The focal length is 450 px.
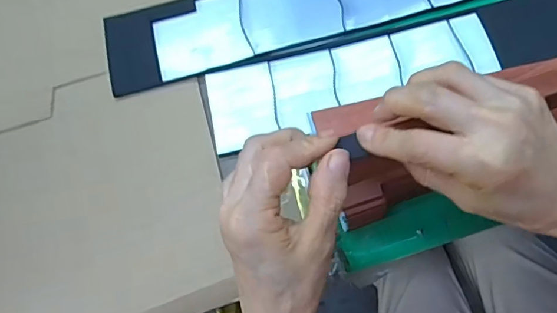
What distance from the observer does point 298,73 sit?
1.489ft

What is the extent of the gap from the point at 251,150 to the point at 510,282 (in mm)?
429

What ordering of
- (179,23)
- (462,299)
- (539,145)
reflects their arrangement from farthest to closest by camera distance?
(462,299) → (179,23) → (539,145)

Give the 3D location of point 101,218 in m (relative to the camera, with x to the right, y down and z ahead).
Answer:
(-0.159, 0.055, 0.453)

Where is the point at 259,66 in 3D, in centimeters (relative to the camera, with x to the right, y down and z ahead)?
(-1.7, -9.3, 46.2)

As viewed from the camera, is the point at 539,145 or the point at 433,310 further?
the point at 433,310

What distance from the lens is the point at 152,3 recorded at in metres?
0.517

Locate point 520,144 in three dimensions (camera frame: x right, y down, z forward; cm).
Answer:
(11.7, -0.6, 20.1)

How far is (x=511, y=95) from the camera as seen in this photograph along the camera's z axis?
216mm

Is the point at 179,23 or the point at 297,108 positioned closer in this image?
the point at 297,108

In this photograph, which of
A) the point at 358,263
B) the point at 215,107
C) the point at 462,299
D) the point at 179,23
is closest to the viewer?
the point at 358,263

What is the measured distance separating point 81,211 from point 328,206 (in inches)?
12.06

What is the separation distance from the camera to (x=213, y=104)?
1.503ft

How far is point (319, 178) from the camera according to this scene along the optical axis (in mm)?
237

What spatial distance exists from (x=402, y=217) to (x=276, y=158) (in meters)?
0.204

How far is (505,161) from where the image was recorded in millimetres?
197

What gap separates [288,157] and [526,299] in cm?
43.4

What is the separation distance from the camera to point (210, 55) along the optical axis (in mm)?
480

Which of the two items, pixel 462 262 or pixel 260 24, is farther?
pixel 462 262

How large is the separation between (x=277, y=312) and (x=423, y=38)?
0.322 m

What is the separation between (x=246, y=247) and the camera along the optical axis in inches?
9.34

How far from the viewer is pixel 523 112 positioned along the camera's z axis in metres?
0.210
